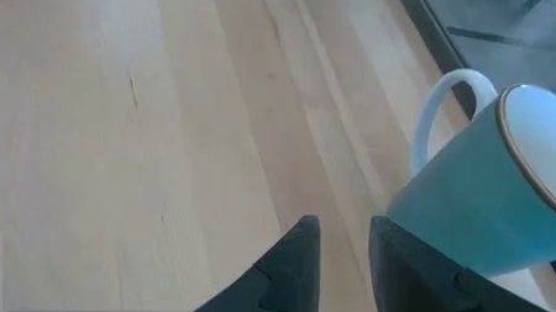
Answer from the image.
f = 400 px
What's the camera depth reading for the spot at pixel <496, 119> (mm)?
199
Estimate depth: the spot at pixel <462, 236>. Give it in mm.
223
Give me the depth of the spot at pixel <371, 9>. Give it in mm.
445
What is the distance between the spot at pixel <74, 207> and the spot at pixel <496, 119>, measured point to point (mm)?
222
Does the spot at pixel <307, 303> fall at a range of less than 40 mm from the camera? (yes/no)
No.
